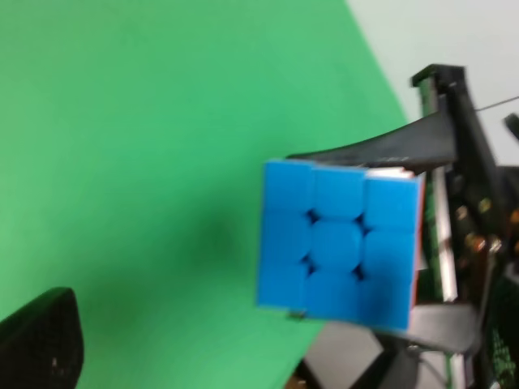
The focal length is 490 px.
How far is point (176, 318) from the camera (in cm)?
42.7
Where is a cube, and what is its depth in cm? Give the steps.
Pixel: (336, 239)
Edges: (311, 243), (361, 247)
Size in pixels = sqrt((361 - 311)**2 + (247 - 243)**2) = 50 px
True size ~ 1.8 cm
Distance from the camera = focal length * true size / size in pixels = 490 * 1.8 / 50 = 17.6 cm
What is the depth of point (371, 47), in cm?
70.0
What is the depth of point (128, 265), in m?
0.41
